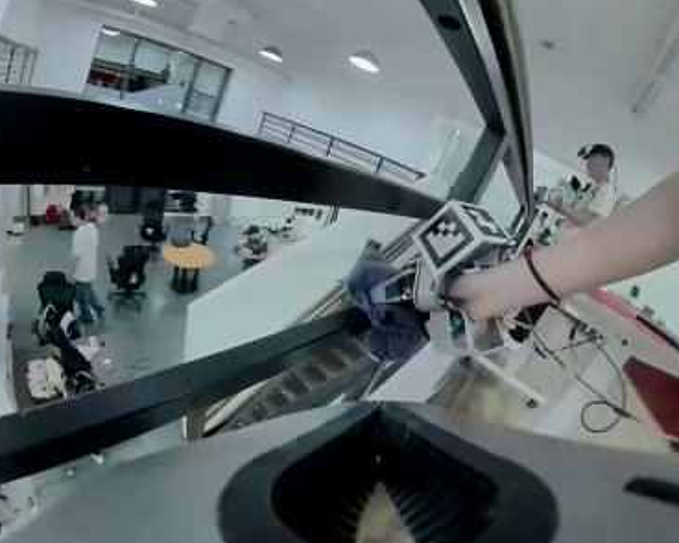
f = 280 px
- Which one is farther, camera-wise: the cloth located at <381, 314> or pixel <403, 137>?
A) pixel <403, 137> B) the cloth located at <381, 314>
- A
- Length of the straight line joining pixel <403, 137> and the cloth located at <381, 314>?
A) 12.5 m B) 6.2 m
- B
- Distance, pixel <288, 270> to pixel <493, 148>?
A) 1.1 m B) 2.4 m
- B
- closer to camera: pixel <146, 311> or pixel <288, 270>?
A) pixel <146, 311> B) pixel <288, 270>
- B
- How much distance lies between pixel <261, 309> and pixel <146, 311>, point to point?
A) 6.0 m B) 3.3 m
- B
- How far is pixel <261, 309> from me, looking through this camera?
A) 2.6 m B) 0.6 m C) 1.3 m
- A
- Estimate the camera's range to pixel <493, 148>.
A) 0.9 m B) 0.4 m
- B
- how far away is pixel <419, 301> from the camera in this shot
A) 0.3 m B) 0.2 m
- A
